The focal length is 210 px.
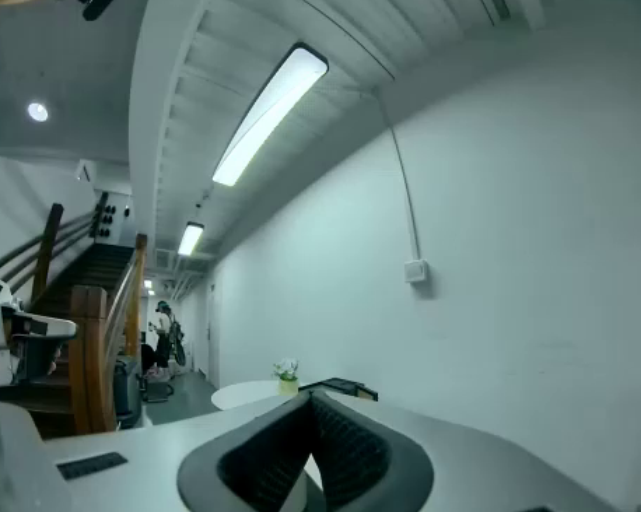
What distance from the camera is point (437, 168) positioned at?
2.823 feet

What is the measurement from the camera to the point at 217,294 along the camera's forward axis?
3.058 m

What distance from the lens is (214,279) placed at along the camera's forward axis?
3.317 meters

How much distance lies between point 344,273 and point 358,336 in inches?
13.94

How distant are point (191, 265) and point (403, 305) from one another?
416.2 centimetres

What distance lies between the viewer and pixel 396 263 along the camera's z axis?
93.5cm

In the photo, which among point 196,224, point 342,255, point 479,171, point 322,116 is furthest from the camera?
point 196,224

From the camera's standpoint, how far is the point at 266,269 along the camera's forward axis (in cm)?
191.4

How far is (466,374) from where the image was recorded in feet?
1.947

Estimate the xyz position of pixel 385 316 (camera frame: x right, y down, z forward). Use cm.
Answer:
(30.2, 27.4, 91.8)

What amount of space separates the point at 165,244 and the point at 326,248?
328.1cm

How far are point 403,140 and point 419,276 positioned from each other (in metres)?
0.716

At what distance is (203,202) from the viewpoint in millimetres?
2330

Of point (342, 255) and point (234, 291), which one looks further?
point (234, 291)

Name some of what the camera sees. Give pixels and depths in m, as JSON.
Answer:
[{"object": "table", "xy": [245, 393], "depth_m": 0.919}]

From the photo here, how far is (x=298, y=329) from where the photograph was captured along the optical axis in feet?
4.561

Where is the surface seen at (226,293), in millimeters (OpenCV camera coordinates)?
(-1323, 491, 2761)

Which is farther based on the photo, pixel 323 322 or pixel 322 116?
pixel 322 116
